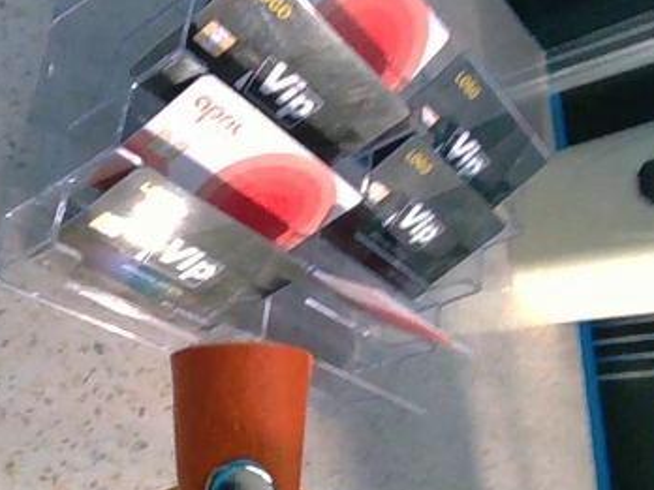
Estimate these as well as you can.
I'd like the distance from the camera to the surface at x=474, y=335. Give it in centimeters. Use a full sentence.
Seen from the camera, the surface at x=474, y=335 lies at a depth of 53.1 centimeters.
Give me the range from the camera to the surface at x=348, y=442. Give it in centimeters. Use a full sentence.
The camera is separated from the surface at x=348, y=442 by 36.7 centimeters.
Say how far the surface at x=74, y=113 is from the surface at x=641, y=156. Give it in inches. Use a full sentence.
Going straight from the surface at x=74, y=113 to the surface at x=641, y=156 covers 18.3 inches.
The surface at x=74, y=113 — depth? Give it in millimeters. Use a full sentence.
The surface at x=74, y=113 sits 258 millimeters from the camera.
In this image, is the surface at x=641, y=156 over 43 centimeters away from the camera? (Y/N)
Y
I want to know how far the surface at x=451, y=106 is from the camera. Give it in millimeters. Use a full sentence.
The range from the camera to the surface at x=451, y=106 is 293 millimeters.
